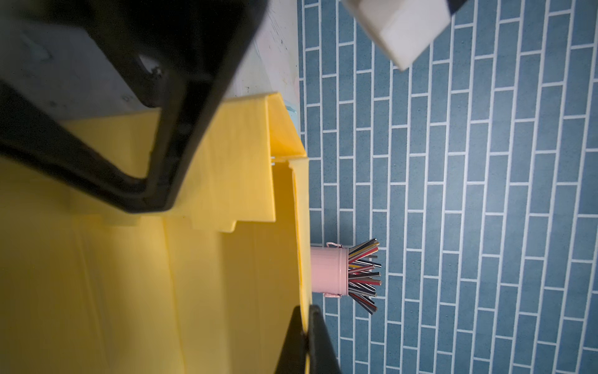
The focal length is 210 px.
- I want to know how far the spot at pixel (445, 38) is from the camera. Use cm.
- 46.0 cm
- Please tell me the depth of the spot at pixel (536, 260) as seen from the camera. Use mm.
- 472 mm
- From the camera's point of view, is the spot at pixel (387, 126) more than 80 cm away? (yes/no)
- No
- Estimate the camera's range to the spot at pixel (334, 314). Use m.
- 0.592 m
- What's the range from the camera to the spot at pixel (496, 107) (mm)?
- 453 mm
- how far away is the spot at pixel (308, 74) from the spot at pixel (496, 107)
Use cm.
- 42.3 cm
